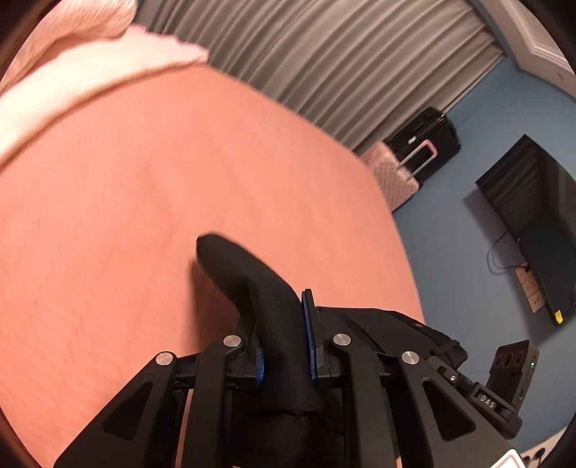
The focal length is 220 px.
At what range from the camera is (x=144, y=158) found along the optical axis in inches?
11.08

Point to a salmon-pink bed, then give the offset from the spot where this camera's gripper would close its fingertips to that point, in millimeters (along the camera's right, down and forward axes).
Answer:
(180, 187), offset (-158, -123, 166)

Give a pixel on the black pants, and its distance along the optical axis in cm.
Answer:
(259, 288), 11.6 cm

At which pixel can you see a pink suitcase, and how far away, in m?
(392,176), 1.349 m

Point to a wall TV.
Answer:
[533,216]

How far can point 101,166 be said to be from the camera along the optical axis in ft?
0.735

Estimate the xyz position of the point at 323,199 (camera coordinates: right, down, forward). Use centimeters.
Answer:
(8.5, -11.7, 54.2)

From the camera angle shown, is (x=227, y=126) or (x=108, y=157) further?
(x=227, y=126)

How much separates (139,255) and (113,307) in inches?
2.65

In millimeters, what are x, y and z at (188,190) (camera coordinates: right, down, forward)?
(-147, -84, 303)

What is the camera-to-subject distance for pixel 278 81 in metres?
1.168

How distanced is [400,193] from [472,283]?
0.805 m

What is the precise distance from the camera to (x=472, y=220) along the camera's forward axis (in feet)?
3.289

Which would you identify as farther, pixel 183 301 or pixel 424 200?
pixel 424 200

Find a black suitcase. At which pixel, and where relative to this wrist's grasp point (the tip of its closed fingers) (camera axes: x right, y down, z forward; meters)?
[444, 142], offset (1.053, -0.749, 1.008)

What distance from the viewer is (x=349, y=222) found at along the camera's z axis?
0.562 metres

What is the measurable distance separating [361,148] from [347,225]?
4.116 feet

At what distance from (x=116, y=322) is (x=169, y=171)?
0.234 metres

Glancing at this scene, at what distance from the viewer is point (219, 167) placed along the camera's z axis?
37.7cm

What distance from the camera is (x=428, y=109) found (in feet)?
3.657

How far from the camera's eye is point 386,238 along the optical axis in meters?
0.684

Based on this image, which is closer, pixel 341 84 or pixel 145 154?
pixel 145 154
